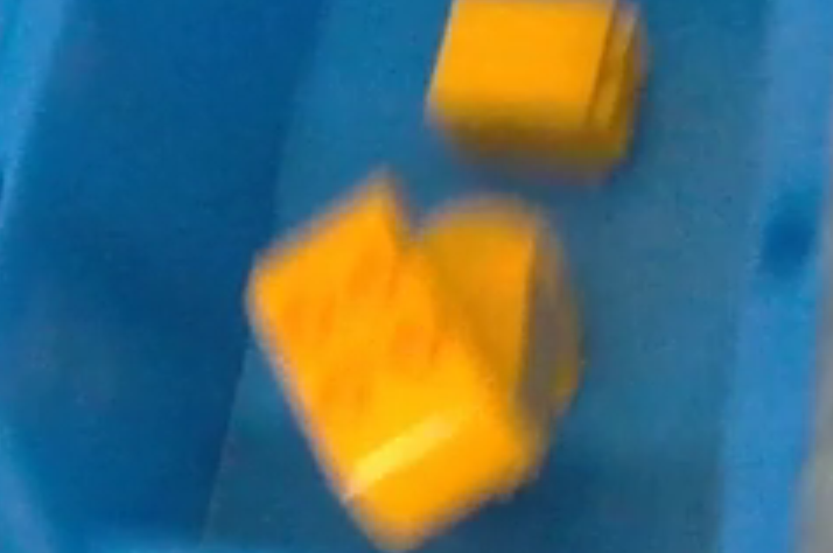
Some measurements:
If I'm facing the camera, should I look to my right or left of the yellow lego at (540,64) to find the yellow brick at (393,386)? Right
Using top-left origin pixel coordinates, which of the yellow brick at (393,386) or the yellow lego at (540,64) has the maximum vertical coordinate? The yellow brick
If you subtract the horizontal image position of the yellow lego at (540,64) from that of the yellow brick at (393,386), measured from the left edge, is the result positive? No
